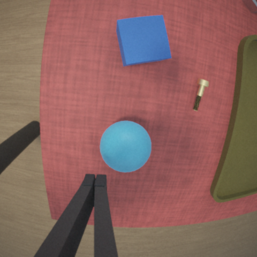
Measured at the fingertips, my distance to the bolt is 157 millimetres.
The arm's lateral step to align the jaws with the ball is 24 millimetres to the right.
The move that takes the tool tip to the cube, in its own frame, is 40 millimetres to the right, 121 millimetres up and 40 millimetres forward.
